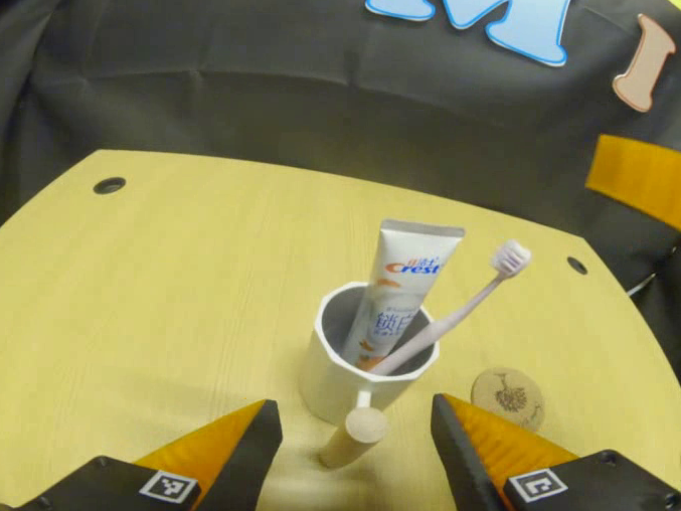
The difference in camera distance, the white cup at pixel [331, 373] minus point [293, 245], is -0.21 m.
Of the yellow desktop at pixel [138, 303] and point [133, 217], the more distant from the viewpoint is point [133, 217].
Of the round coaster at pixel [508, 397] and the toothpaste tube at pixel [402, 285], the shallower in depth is the toothpaste tube.
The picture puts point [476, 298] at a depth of 0.17 m.
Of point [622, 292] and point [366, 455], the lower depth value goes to point [366, 455].
